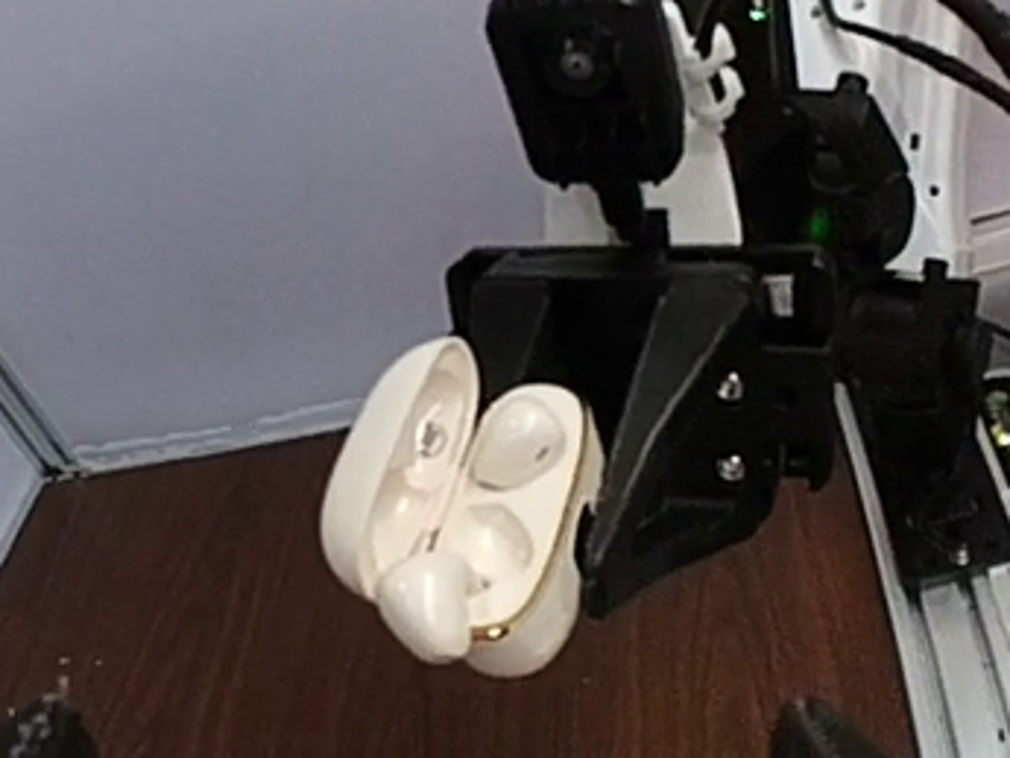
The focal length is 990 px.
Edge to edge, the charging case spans 4.5 cm.
